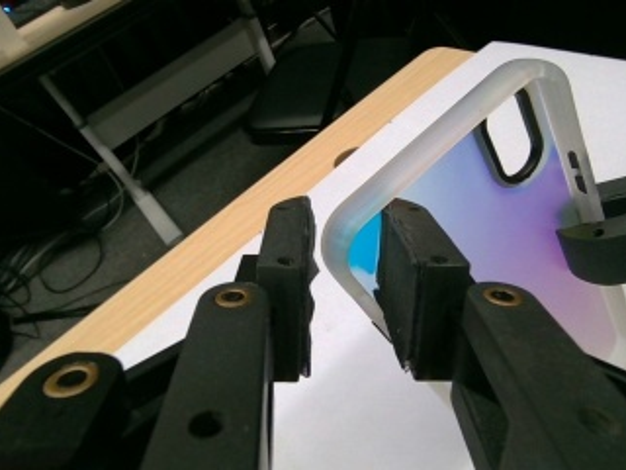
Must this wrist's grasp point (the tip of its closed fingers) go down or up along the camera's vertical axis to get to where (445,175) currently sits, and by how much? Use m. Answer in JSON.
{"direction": "up", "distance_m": 0.020}

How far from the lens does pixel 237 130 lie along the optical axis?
6.009 ft

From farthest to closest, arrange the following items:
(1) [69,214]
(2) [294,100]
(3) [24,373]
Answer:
(1) [69,214], (2) [294,100], (3) [24,373]

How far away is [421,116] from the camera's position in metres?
0.486

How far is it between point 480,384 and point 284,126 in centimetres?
95.4

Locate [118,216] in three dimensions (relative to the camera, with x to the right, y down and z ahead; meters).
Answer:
(-0.761, -0.073, 1.667)

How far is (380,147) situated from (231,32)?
1371 millimetres

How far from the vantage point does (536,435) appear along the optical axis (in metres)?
0.049

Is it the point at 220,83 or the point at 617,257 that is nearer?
the point at 617,257

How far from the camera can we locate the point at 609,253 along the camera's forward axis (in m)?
0.126

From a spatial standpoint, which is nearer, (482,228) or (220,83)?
(482,228)

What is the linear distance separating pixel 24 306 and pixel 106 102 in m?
0.786

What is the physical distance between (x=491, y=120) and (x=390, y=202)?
394mm

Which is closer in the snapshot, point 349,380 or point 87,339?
point 349,380

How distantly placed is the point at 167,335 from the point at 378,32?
1128 mm

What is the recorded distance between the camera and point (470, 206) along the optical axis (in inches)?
5.30

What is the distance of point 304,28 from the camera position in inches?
88.17

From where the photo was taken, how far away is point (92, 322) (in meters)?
0.467

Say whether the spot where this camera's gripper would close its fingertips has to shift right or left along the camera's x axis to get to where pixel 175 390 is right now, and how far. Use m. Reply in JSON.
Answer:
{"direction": "left", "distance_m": 0.029}

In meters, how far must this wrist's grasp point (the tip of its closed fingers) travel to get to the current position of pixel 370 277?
0.011

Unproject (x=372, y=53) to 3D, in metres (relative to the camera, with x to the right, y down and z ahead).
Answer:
(0.149, -0.451, 1.054)

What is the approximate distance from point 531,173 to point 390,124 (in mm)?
376

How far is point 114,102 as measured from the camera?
1473 millimetres

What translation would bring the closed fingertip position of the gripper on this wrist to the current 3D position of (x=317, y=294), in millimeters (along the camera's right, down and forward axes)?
(-7, 50, 262)

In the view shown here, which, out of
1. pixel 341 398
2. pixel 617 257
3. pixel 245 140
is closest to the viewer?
pixel 617 257

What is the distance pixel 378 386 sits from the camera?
0.306 m

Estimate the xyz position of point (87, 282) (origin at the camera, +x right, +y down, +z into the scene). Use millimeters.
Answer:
(-779, 165, 1468)
